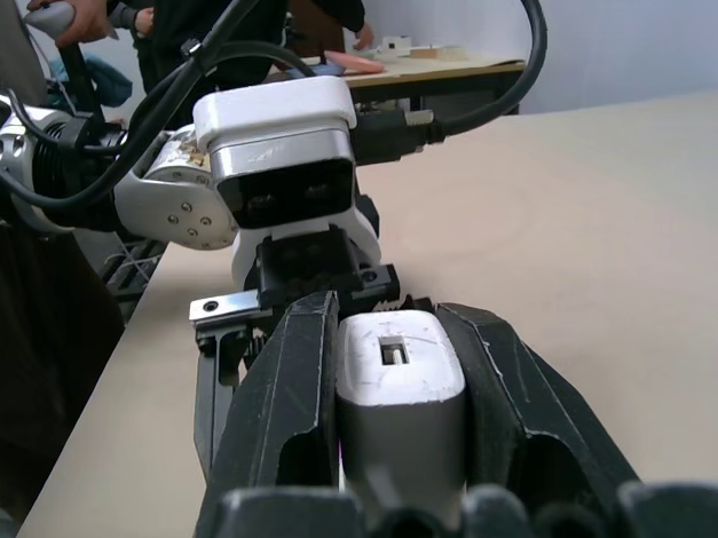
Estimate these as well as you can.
What is the distance between the camera and the white charger at (399, 361)?
1: 8.1 centimeters
2: 4.1 centimeters
3: 2.1 centimeters
4: 1.0 centimeters
1: 8.1 centimeters
What is the distance between the camera and the surface at (570, 434)?
1: 8.8 centimeters
2: 6.0 centimeters
2: 6.0 centimeters
What is the distance between the camera and the surface at (316, 337)?
1: 7.5 centimeters
2: 30.8 centimeters
3: 12.0 centimeters
4: 19.2 centimeters
1: 7.5 centimeters
What is the distance between the camera and the surface at (455, 372)?
1: 15.7 centimeters
2: 31.8 centimeters
3: 7.7 centimeters
4: 64.3 centimeters
3: 7.7 centimeters
What is the distance between the camera and the surface at (101, 149)?
1: 22.7 centimeters
2: 10.4 centimeters
3: 2.2 centimeters
4: 4.7 centimeters
1: 22.7 centimeters
What is the distance between the camera and the surface at (213, 301)?
1: 9.1 centimeters
2: 16.4 centimeters
3: 2.8 centimeters
4: 5.1 centimeters
2: 16.4 centimeters
the camera and the surface at (427, 419) less than 12 centimeters apart?
1: Yes
2: No
1: Yes
camera to the surface at (173, 232) distance pls
1: 24.9 centimeters
2: 11.4 centimeters
1: 24.9 centimeters
